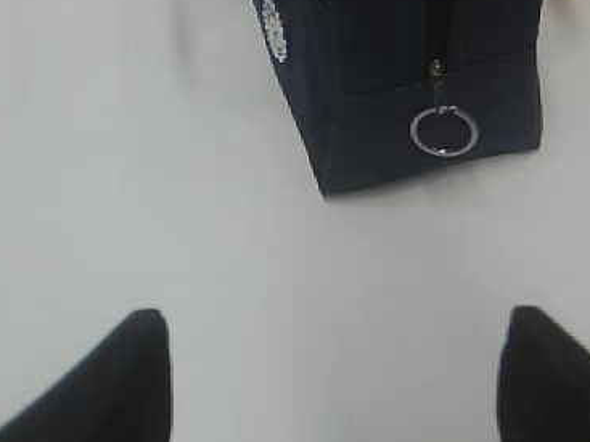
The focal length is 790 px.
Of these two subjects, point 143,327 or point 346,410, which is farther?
point 346,410

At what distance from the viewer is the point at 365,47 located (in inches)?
13.42

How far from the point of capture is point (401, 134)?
387 millimetres

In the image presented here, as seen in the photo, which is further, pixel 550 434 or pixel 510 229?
pixel 510 229

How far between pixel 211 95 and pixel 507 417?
1.236ft

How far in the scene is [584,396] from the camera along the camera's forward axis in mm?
91

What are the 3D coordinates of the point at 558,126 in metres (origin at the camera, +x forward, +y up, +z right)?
(0.422, 0.051, 0.143)

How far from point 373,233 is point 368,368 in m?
0.071

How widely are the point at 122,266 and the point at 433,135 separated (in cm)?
17.3

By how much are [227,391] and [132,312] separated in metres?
0.065

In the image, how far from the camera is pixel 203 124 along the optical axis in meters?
0.458

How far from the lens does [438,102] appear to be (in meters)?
0.371

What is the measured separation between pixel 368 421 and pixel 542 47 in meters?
0.241

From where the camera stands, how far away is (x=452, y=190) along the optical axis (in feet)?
1.349

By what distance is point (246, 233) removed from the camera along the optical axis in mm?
416

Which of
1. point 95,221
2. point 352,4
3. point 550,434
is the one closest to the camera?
point 550,434

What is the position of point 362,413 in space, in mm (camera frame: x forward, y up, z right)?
(359, -85, 30)

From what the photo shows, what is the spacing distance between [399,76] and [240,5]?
18.5 centimetres

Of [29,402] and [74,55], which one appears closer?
[29,402]

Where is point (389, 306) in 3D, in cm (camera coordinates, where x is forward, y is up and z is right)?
(38.3, -4.1, 4.6)

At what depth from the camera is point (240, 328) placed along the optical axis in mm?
389

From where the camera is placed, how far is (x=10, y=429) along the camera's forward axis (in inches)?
3.41

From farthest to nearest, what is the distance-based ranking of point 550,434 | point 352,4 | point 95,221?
point 95,221 > point 352,4 > point 550,434
